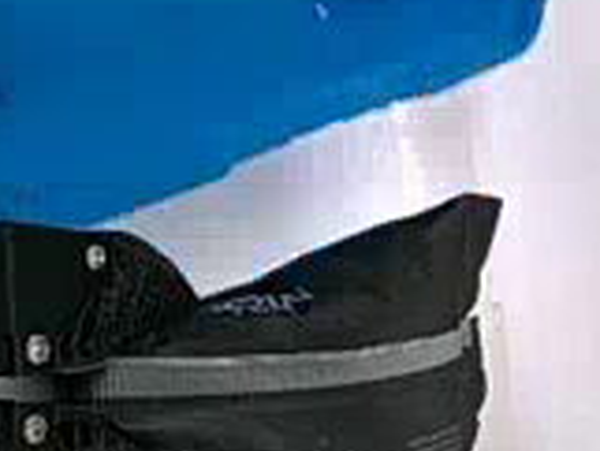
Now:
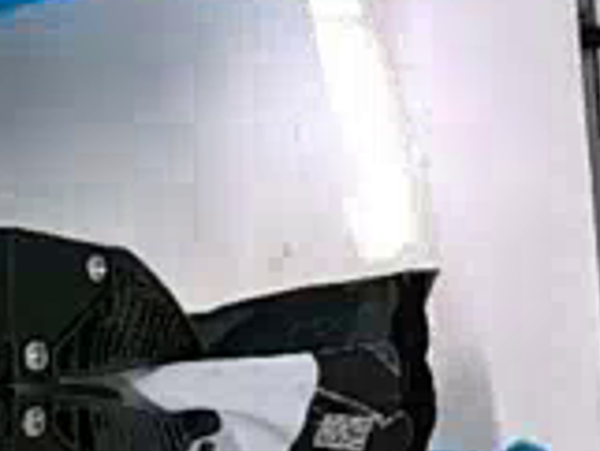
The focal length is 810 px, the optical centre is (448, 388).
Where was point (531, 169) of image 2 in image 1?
[596, 302]
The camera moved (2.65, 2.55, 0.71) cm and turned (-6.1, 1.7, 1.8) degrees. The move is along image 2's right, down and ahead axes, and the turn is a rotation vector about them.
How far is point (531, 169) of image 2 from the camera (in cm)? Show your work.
Match in image 1: (596, 302)
Lens distortion: small
Without the rotation = (596, 302) rotated by (6.1, -1.7, -1.8) degrees = (569, 210)
Parallax in y = 210 - 169 = 41 px
Pixels from centre = 210 - 388 = -178 px
Depth = (focal length · move down - pixels from centre · move ahead) / parallax = (810 · 2.55 - (-178) · 0.71) / 41 = (2065.5 - (-126.38)) / 41 = 2191.88 / 41 = 53.5 cm
